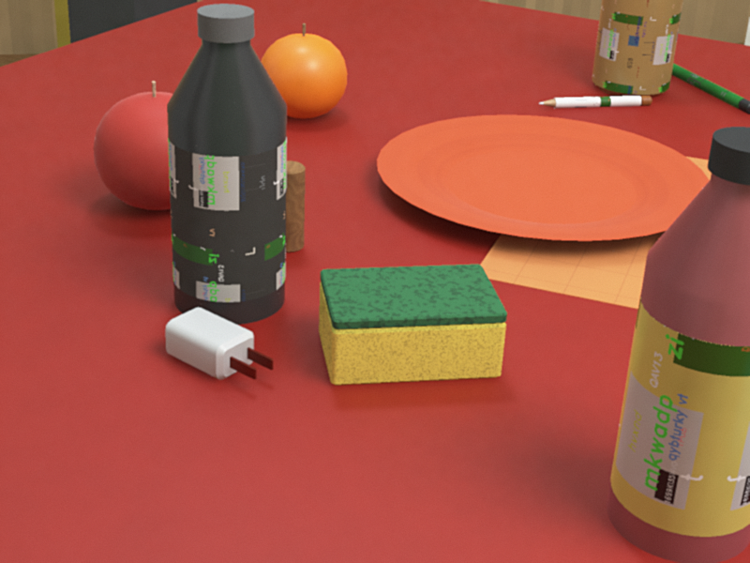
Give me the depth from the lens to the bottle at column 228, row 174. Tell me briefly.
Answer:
641 millimeters or so.
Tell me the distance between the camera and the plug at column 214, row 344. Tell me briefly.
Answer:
Roughly 621 millimeters.
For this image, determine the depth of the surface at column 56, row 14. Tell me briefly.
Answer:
About 3545 millimeters from the camera.
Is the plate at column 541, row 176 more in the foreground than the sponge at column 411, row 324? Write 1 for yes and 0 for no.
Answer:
0
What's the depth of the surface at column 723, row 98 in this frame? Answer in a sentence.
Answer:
The camera is 1083 millimeters from the surface at column 723, row 98.
